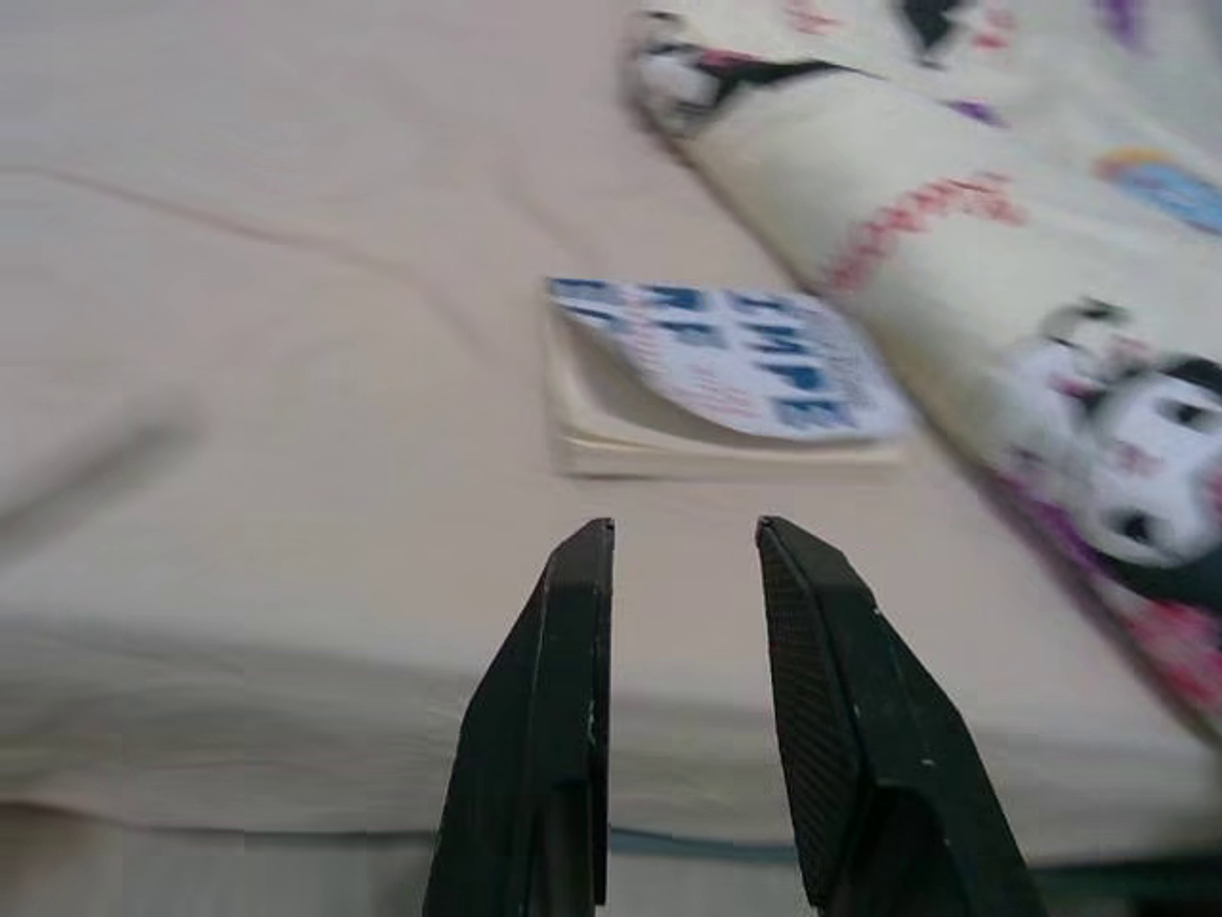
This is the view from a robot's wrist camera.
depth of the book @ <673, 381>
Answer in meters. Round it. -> Approximately 0.43 meters.
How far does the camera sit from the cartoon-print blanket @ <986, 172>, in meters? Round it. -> About 0.49 meters from the camera.
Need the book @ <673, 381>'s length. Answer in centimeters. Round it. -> It's 21 centimeters long.
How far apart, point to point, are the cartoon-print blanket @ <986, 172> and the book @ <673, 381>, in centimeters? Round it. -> Best guess: 25 centimeters.
